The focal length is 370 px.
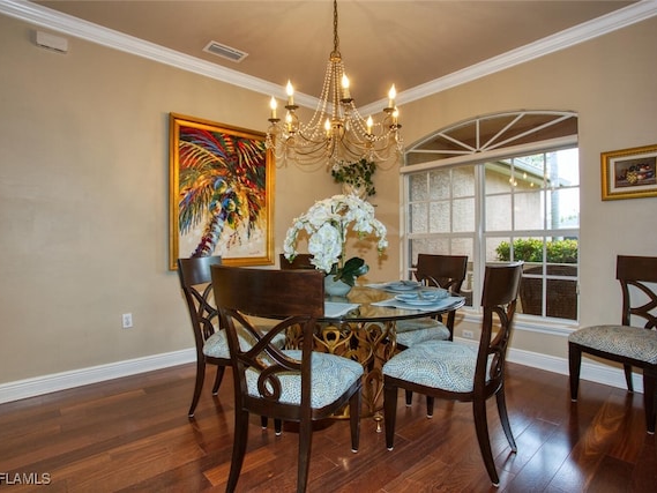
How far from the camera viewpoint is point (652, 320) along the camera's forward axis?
234 centimetres

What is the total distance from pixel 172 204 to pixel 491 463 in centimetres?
289

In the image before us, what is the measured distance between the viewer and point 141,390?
2.70 meters

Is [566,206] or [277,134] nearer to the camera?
[566,206]

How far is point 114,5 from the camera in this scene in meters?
2.55

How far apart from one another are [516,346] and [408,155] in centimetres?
220

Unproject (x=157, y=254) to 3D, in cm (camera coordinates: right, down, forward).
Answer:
(-144, 7, 317)

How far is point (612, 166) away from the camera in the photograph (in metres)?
2.60

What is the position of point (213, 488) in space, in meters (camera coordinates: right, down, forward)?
(-0.49, 1.04, 1.60)

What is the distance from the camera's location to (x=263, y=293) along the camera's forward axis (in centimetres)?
133

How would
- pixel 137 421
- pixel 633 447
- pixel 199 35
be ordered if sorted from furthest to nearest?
pixel 199 35
pixel 137 421
pixel 633 447

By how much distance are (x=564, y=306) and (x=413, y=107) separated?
2.40 m

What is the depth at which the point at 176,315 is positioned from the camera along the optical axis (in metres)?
3.29

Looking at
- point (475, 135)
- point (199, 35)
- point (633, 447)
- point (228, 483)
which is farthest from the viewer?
point (475, 135)

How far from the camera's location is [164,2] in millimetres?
2512

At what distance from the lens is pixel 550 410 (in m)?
2.26

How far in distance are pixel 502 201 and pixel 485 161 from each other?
1.35ft

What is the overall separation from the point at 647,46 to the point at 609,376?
7.65 ft

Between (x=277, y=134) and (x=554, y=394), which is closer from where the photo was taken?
(x=554, y=394)

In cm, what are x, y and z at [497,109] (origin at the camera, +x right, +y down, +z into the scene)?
(150, -122, 323)

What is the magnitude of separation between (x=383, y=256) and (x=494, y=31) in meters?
2.38

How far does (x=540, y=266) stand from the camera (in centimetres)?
311

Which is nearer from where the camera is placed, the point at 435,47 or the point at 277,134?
the point at 435,47
